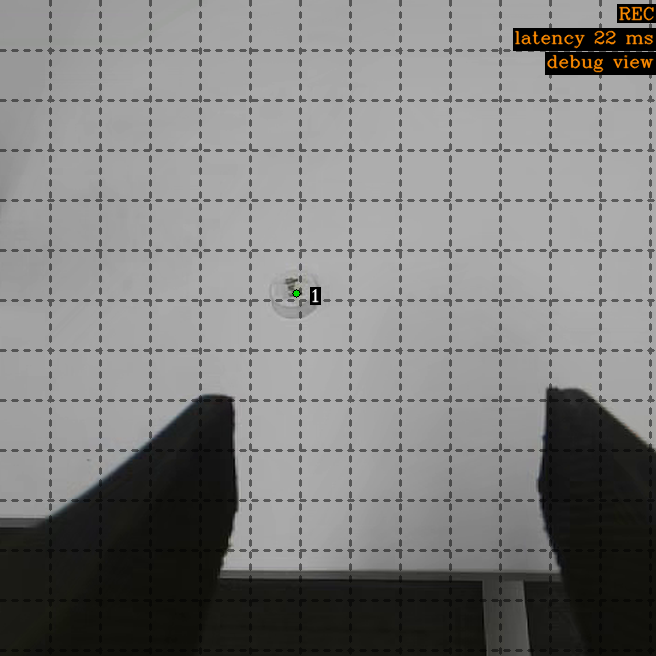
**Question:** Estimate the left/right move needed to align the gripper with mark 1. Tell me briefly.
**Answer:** From here, 0.054 m to the left.

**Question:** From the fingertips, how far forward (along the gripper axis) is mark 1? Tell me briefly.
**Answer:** About 0.278 m, forward only.

